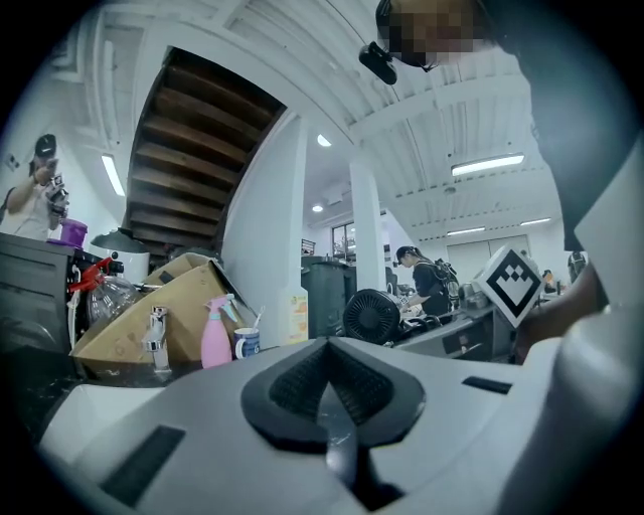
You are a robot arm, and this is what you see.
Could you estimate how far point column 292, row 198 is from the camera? 0.96 meters
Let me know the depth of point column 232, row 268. 1.56 meters
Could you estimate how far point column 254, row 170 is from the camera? 1.68 meters
